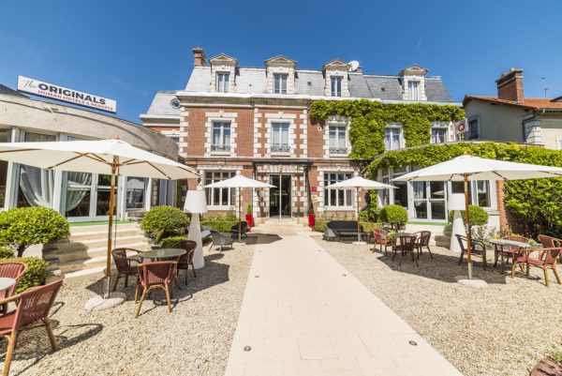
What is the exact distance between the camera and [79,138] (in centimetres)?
798

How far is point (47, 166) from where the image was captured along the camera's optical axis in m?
4.52

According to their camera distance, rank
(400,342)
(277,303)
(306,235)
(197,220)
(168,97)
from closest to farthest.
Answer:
(400,342)
(277,303)
(197,220)
(306,235)
(168,97)

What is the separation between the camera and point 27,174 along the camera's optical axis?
7.06m

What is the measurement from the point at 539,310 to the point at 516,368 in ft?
7.33

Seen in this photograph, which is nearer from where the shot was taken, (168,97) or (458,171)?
(458,171)

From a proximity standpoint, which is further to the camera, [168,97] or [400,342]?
[168,97]

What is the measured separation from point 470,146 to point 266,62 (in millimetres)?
12303

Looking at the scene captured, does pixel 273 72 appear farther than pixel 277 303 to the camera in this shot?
Yes

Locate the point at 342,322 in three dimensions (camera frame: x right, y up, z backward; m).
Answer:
(0.91, -1.99, -3.49)

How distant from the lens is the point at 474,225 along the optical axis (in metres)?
9.23

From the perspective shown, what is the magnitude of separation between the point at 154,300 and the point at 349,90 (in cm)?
1631

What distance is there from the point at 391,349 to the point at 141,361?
2.92 meters

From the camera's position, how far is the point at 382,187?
949cm

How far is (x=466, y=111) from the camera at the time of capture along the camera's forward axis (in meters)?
16.8

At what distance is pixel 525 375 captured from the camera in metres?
2.44

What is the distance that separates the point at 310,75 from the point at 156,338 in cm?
1679

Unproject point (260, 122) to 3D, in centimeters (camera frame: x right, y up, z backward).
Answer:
(-127, 413, -1478)

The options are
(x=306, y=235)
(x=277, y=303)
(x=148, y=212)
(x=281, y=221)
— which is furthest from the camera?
(x=281, y=221)

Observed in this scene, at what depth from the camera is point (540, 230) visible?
920 cm

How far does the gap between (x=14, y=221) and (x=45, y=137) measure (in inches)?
156

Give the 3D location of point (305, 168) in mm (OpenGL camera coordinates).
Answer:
(1554, 1231, -14695)

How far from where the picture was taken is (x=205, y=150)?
14.6m
